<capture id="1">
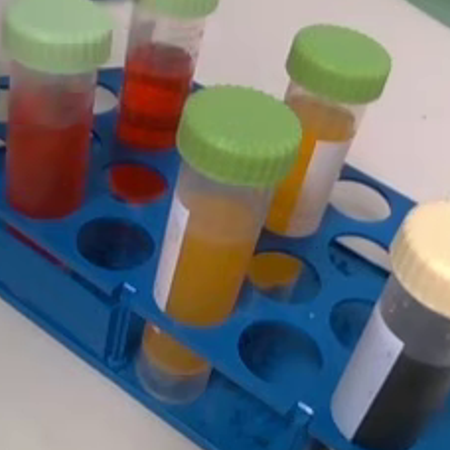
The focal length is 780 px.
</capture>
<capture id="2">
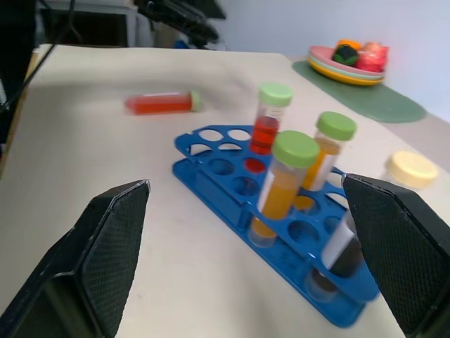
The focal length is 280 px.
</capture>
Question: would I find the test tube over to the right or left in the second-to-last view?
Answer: Left.

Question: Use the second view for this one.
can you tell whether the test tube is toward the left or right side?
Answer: Right.

